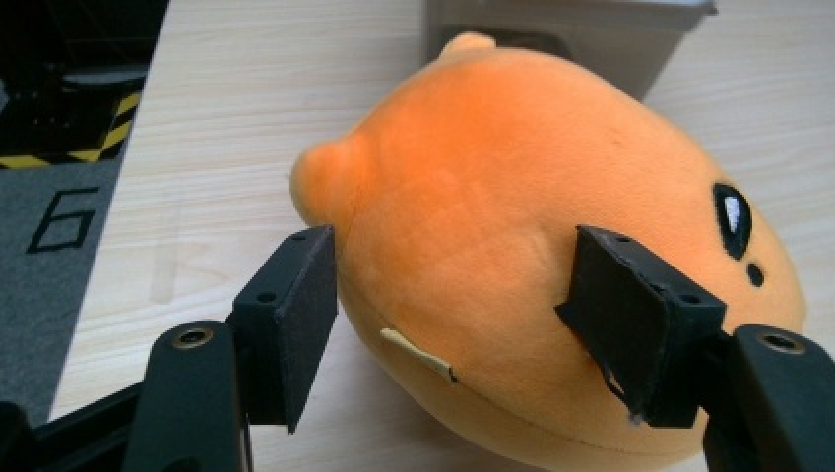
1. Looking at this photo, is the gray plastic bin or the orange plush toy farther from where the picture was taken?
Measured from the camera, the farther of the gray plastic bin and the orange plush toy is the gray plastic bin.
